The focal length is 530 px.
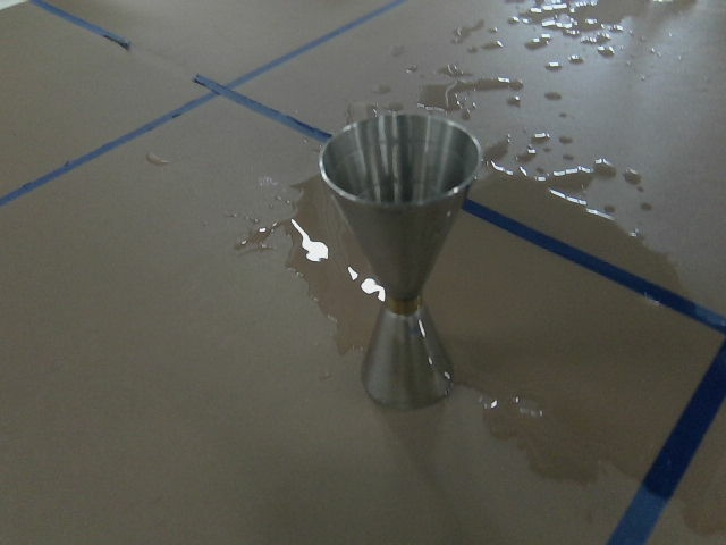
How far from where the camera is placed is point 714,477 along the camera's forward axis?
0.661 feet

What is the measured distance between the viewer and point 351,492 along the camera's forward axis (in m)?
0.21

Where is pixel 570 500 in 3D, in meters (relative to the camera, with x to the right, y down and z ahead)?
(0.079, 0.085, 0.200)

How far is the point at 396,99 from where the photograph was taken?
1.345 ft

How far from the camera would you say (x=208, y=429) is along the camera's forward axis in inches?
9.16

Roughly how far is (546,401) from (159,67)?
43.9 centimetres

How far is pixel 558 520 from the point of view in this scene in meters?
0.20

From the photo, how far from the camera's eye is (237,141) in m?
0.39

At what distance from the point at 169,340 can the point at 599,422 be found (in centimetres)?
20.5

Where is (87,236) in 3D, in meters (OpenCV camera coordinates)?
(-0.171, -0.024, 0.328)

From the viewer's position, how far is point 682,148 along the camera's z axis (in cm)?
34.2

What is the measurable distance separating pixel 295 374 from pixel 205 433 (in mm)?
47

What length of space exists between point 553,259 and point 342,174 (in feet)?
0.53

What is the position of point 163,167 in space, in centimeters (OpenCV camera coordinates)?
(-14.1, -7.6, 37.3)

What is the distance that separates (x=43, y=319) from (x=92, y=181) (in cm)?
12.3

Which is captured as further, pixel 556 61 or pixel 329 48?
pixel 329 48

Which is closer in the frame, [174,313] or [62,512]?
[62,512]

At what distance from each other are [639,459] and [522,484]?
48mm

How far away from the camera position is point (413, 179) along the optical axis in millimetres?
174

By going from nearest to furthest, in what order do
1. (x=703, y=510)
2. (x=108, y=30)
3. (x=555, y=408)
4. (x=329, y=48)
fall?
(x=703, y=510) < (x=555, y=408) < (x=329, y=48) < (x=108, y=30)

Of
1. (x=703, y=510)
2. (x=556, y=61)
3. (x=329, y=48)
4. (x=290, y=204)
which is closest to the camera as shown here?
(x=703, y=510)

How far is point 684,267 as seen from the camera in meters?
0.27

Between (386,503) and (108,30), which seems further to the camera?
(108,30)
